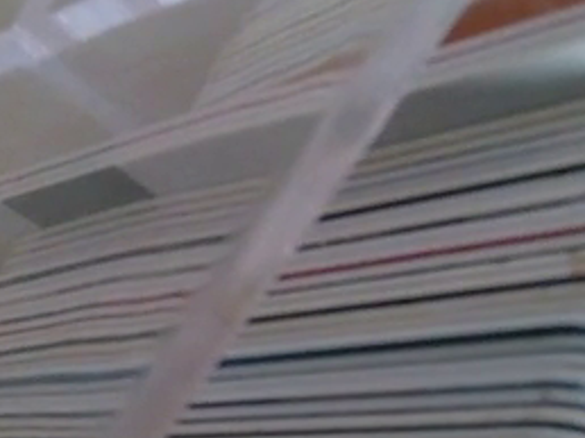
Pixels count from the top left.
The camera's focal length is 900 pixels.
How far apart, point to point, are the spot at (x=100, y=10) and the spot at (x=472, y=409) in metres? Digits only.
0.056
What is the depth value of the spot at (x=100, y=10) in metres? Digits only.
0.084
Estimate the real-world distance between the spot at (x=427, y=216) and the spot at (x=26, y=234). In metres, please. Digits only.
0.041
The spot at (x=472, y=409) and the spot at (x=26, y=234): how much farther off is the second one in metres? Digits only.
0.033
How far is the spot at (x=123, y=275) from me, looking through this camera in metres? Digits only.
0.066
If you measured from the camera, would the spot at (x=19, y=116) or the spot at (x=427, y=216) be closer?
spot at (x=427, y=216)
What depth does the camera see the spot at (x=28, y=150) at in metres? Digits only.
0.081
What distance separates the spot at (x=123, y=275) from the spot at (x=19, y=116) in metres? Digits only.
0.022
